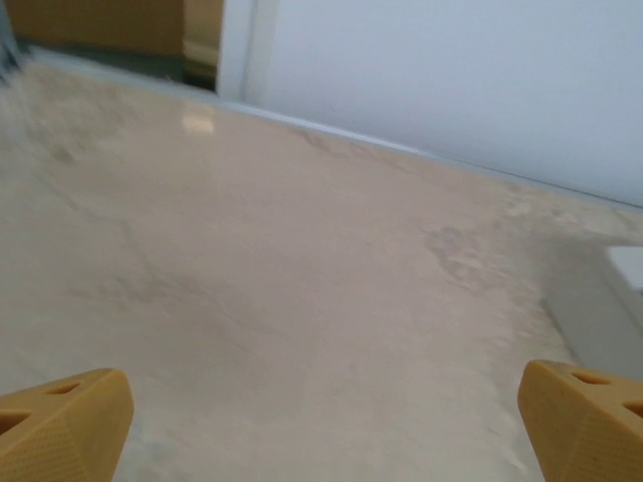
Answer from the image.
The spot at (441, 382) sits 0.310 meters from the camera.
Comparing the spot at (102, 202) and the spot at (330, 178), the smaller distance from the camera belongs to the spot at (102, 202).
Looking at the spot at (436, 112) and the spot at (533, 41), the one further back is the spot at (436, 112).
The camera is separated from the spot at (471, 41) by 0.483 meters.
